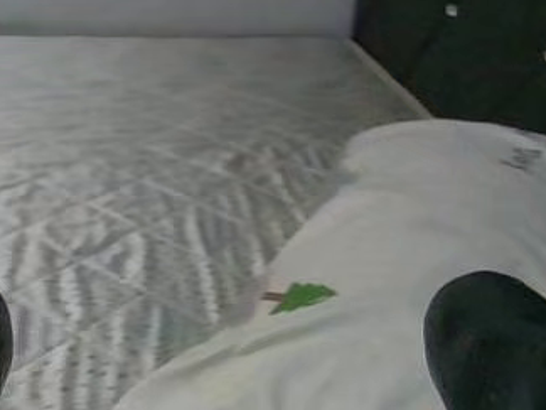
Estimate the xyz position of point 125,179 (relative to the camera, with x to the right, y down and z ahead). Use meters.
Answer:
(-0.199, -0.034, 0.916)

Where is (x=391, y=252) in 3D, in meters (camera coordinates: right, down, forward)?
(0.086, 0.036, 0.522)

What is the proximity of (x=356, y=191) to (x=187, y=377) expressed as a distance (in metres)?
0.257

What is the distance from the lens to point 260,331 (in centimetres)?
47.6

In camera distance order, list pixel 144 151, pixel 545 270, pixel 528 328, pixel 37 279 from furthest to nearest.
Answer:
pixel 144 151 → pixel 37 279 → pixel 545 270 → pixel 528 328

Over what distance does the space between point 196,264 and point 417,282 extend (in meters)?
0.333

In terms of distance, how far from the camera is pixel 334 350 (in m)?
0.443

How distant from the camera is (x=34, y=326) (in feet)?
2.076

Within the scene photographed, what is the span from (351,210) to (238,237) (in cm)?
24.6

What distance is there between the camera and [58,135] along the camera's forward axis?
102.0 centimetres

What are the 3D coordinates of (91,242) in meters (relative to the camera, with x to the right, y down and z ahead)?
(-0.209, 0.042, 0.775)

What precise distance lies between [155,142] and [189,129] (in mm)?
75

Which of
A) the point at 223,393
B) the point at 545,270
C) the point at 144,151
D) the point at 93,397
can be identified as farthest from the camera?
the point at 144,151

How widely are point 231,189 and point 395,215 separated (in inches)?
15.16

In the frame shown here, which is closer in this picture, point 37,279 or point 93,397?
point 93,397

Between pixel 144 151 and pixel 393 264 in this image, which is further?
pixel 144 151

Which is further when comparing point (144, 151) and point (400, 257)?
point (144, 151)

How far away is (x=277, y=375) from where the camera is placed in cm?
43.6

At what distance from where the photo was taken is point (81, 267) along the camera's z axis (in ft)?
2.400

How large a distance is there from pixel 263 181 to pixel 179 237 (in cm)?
18.7

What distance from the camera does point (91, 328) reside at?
64.4cm

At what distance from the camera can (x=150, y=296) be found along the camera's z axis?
0.701 metres

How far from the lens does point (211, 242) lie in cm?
80.5
